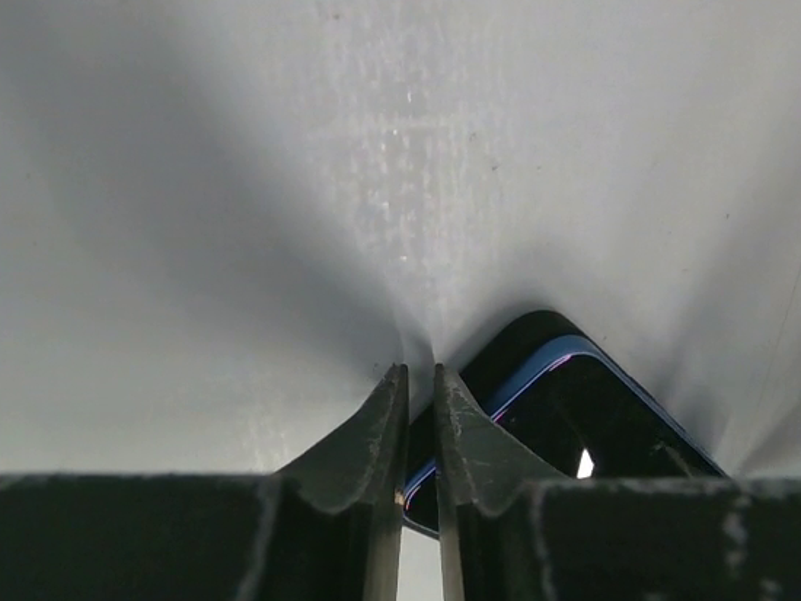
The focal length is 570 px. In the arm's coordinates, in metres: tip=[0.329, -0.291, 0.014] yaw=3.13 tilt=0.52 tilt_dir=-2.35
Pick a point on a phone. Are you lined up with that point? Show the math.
Phone: at (545, 383)
Spot straight below the gripper: (415, 374)
Error right in the image: about 0.031 m
Error up in the image: about -0.001 m
Image right, in the arm's axes = (cos(yaw), sin(yaw)) = (cos(3.13), sin(3.13)) = (-1.000, 0.012)
Image up, in the arm's axes = (-sin(yaw), cos(yaw)) = (-0.012, -1.000)
Move = error right * image right + error up * image up = 0.031 * (-1.000, 0.012) + (-0.001) * (-0.012, -1.000) = (-0.031, 0.001) m
New position = tip + move = (0.329, -0.291) + (-0.031, 0.001) = (0.298, -0.290) m
Length of the move = sqrt((-0.031)^2 + 0.001^2) = 0.031 m
Lined up (within 0.02 m)? 0.031 >= 0.02, so no
